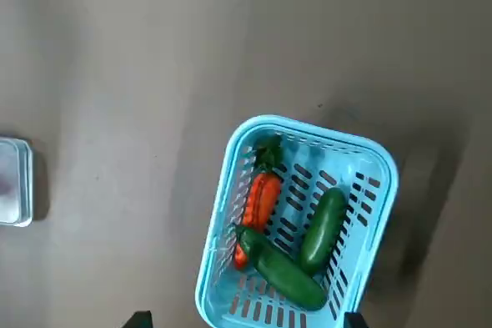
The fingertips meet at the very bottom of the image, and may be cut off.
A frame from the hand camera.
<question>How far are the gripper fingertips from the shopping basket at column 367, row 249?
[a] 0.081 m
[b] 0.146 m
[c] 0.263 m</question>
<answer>[c]</answer>
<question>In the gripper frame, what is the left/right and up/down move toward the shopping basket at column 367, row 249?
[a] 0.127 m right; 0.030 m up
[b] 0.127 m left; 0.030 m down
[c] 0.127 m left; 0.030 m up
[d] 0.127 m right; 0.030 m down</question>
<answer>[d]</answer>
